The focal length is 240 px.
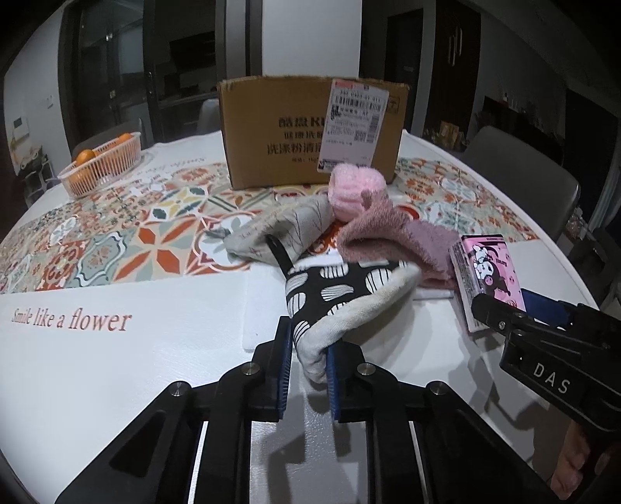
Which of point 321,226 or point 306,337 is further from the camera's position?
point 321,226

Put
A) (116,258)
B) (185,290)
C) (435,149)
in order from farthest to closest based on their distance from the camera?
(435,149)
(116,258)
(185,290)

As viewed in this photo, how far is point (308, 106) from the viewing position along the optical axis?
0.23 metres

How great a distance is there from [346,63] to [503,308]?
61.24 inches

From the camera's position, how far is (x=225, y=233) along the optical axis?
9.11 inches

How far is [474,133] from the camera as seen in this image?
1.99 metres

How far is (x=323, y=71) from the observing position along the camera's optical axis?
1078mm

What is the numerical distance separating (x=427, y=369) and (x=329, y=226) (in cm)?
16.4

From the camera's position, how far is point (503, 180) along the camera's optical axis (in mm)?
400

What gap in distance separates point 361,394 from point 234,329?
0.366 ft

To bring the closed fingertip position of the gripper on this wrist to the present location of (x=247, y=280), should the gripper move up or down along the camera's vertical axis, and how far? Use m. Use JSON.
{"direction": "up", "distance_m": 0.021}

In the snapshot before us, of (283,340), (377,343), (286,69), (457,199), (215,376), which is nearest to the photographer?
(283,340)

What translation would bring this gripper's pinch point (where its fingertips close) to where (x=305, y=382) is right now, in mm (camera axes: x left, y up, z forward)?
(1, -37, 2)

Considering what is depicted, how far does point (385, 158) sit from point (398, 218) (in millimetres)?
185

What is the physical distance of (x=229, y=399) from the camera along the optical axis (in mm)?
61

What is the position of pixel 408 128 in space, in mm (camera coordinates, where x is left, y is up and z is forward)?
(-1228, 1658, 2398)

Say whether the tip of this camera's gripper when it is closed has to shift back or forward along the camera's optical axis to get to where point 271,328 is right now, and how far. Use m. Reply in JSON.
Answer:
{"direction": "forward", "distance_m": 0.028}

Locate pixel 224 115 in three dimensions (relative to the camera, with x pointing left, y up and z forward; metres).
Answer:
(0.096, 0.171, 0.224)

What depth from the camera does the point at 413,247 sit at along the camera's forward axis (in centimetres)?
15.4

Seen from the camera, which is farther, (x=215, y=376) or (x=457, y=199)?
(x=457, y=199)

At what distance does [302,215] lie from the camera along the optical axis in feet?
0.64

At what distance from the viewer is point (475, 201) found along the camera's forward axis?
0.32 m

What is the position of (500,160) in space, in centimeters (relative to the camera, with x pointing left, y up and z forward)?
(-47.7, 25.6, 40.4)

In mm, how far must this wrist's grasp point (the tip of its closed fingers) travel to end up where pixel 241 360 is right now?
52

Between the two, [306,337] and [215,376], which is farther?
[215,376]

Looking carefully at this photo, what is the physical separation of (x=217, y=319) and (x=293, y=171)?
21.2 centimetres

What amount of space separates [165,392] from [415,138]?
2.560 feet
